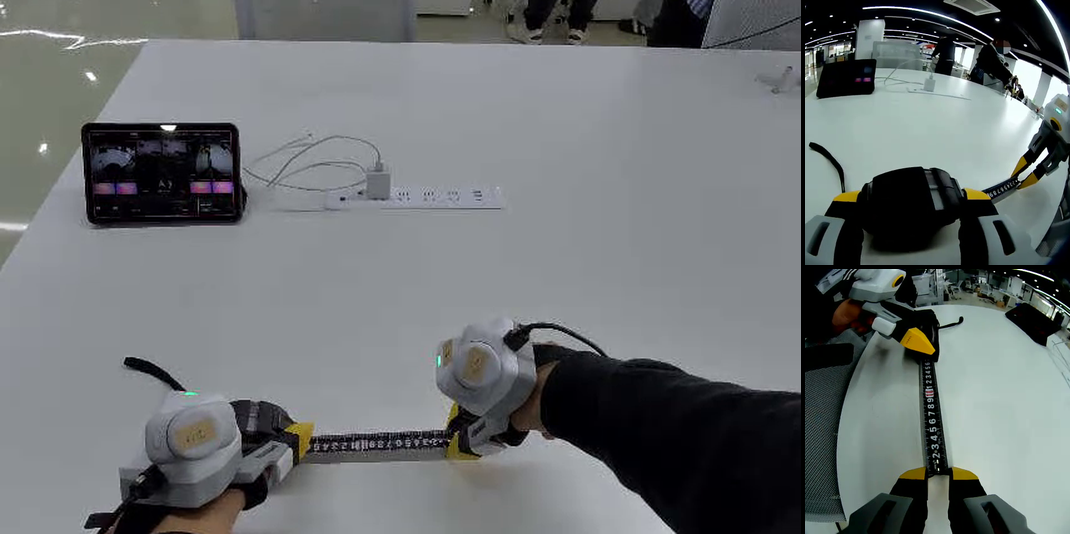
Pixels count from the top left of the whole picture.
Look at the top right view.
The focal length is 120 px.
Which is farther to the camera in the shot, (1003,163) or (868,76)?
(868,76)

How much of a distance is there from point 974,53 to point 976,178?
276.56 inches

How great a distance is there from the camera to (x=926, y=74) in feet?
2.812

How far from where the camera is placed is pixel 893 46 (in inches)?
33.62

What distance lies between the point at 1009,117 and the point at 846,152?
2.270 feet

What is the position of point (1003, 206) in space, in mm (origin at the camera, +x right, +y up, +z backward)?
(122, -123, -157)

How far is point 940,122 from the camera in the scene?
0.311 meters

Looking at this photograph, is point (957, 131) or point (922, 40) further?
point (922, 40)

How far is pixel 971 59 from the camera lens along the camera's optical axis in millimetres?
5444

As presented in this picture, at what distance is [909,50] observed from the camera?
0.942 meters

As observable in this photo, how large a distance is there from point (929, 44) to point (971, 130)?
6.638m

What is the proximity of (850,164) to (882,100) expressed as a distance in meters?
0.250

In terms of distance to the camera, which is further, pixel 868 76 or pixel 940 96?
pixel 940 96

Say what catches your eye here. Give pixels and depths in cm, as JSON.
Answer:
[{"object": "black tape measure", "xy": [907, 199], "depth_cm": 5.9}]

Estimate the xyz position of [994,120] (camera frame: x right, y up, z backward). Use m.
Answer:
(0.231, 0.047, -0.443)

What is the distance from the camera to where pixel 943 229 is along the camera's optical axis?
0.114m

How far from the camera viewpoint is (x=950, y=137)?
27.1 centimetres

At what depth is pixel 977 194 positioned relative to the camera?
9.0cm
